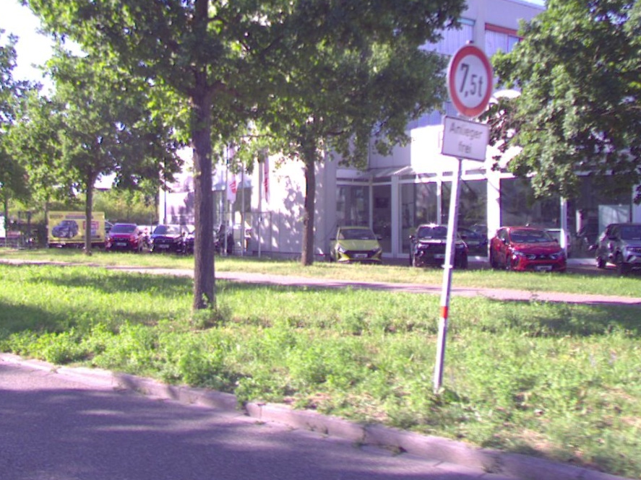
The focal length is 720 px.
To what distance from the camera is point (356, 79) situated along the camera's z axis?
454 inches

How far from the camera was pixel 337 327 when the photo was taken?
10008 mm

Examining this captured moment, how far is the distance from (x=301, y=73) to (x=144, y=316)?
14.9 ft

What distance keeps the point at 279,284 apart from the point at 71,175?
13.2 meters

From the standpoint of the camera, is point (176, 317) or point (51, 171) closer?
point (176, 317)

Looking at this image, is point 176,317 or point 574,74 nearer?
point 176,317

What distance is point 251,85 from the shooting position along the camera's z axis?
441 inches

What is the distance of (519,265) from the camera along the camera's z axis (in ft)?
75.6

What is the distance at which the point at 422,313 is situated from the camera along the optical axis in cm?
1193

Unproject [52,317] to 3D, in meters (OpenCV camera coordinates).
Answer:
(-4.41, 1.25, 11.56)

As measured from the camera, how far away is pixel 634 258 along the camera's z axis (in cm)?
2178

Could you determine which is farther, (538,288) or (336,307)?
(538,288)

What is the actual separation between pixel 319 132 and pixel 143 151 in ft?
31.2

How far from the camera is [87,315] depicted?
1118 centimetres

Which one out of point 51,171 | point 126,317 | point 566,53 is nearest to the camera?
point 126,317

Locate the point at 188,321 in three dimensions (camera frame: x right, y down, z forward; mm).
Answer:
(-1862, 1120, 10102)

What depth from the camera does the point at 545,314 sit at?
38.9 ft

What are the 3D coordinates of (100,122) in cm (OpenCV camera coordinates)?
(-830, -432, 2650)

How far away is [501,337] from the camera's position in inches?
394

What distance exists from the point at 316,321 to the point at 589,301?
6.36 m

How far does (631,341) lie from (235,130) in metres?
8.34

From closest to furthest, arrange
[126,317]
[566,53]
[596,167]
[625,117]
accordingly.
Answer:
1. [126,317]
2. [566,53]
3. [625,117]
4. [596,167]

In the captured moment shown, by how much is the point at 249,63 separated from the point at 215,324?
3738mm
